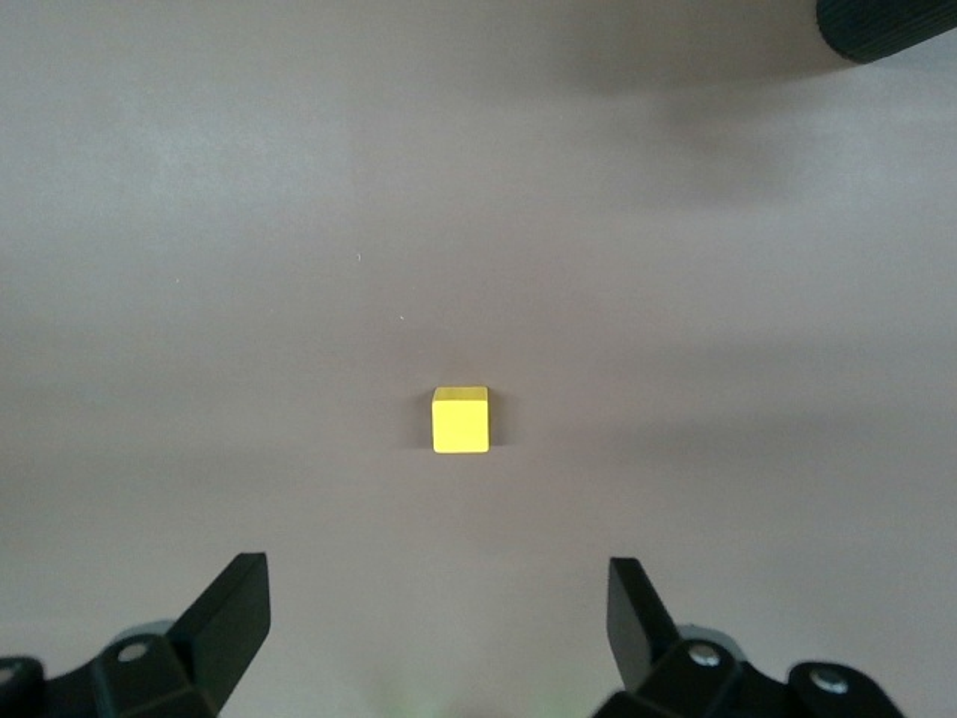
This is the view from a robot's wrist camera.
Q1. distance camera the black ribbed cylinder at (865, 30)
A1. ~43.9 centimetres

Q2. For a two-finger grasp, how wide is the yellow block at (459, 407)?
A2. ~4.9 centimetres

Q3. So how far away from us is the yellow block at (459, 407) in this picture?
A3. ~51.5 centimetres

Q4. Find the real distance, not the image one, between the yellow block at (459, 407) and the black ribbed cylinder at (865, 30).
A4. ~43.6 centimetres

